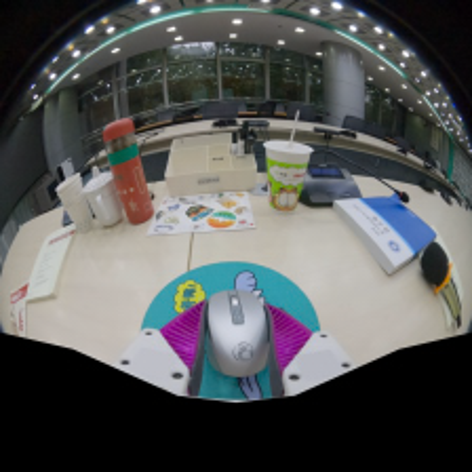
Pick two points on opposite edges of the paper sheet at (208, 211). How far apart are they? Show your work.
True span ≈ 20.6 cm
Edges: (155, 215), (250, 209)
Span in pixels = √((250 − 155)² + (215 − 209)²) = 95 px
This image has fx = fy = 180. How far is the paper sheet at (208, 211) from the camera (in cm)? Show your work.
Depth = focal length × true span / span in pixels = 180 × 20.6 / 95 = 39.0 cm
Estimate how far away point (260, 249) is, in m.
0.296
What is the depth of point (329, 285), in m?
0.236
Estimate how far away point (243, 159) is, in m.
0.437
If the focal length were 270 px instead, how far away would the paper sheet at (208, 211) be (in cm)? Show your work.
Depth = focal length × true span / span in pixels = 270 × 20.6 / 95 = 58.5 cm
